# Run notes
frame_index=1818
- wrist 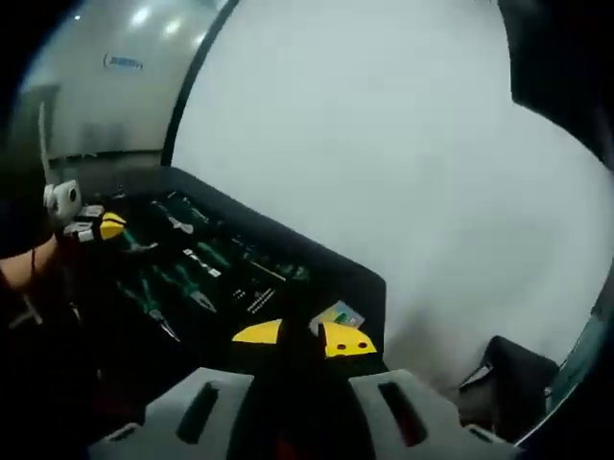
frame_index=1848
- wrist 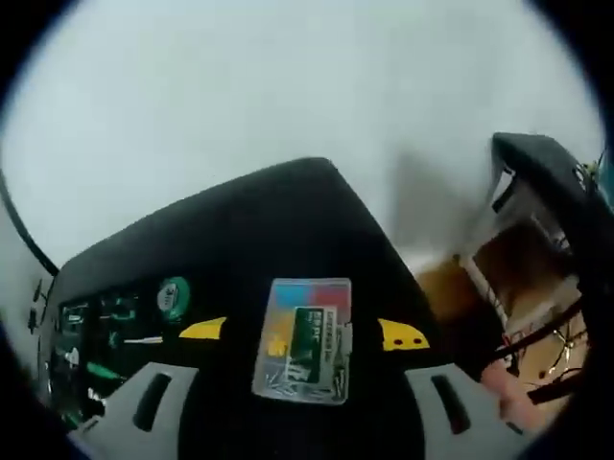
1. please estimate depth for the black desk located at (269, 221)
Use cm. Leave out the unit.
25.5
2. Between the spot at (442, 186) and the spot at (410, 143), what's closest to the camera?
spot at (410, 143)
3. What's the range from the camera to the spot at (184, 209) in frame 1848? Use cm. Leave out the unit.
33.2
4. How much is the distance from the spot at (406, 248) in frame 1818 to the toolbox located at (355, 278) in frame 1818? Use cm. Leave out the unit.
21.1
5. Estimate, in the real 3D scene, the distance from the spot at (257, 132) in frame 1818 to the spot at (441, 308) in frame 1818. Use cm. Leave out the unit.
98.3
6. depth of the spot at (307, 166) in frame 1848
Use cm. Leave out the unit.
35.8
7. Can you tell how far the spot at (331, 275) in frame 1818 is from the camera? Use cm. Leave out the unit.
52.6
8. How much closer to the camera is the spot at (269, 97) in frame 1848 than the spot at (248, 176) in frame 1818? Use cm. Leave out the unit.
47.0
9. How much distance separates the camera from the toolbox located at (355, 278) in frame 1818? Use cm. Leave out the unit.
56.2
